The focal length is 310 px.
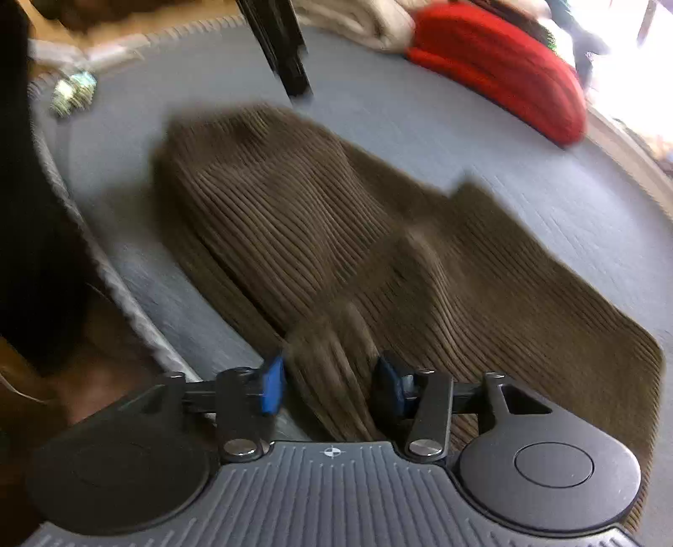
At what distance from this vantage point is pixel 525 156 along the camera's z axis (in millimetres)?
533

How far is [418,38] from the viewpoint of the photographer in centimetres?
67.3

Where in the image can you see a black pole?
(282, 46)

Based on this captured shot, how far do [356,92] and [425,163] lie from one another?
230mm

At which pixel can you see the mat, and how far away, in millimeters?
(526, 177), 481 millimeters

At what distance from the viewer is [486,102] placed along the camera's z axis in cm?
67.7

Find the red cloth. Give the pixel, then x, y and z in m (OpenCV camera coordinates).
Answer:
(505, 67), at (0.470, -0.586, 0.583)

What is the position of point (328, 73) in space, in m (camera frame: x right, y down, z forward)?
(0.003, -0.457, 0.557)

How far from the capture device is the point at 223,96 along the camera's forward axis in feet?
1.379

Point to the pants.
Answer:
[295, 219]

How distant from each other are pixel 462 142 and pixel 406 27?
50.4cm

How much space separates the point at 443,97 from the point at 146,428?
79.2 centimetres

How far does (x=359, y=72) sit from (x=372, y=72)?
4.3 centimetres

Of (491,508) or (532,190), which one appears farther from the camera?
(532,190)

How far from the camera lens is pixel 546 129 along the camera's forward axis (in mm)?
629

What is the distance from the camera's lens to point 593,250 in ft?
1.367

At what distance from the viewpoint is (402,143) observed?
17.31 inches

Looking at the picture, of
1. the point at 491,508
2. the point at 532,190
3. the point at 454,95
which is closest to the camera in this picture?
the point at 491,508

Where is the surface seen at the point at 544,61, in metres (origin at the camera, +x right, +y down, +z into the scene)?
(0.555, -0.583, 0.500)

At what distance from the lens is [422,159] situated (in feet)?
1.398

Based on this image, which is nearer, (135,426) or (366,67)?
(135,426)
